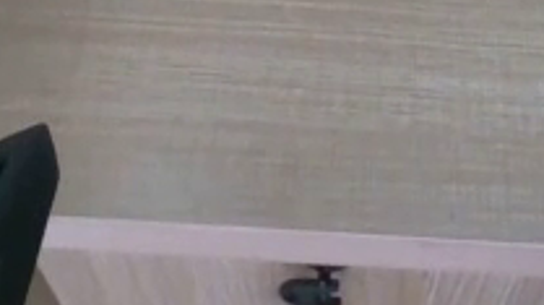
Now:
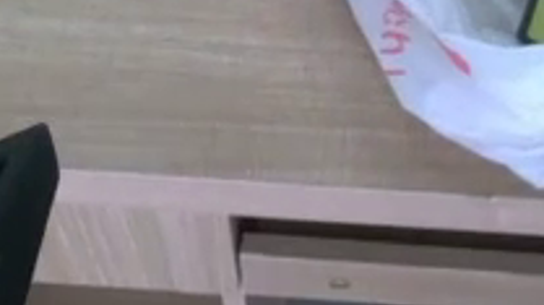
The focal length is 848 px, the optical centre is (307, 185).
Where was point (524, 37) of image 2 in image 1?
out of view
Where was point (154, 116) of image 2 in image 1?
out of view
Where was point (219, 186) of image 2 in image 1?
out of view
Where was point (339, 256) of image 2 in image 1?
out of view
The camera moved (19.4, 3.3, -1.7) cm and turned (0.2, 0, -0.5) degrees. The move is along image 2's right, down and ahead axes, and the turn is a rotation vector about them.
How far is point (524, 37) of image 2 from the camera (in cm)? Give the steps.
Same point in image 1: out of view, so can't triangulate
Estimated depth ≈ 40.7 cm
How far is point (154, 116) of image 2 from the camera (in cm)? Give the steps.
Same point in image 1: out of view, so can't triangulate
Estimated depth ≈ 39.0 cm
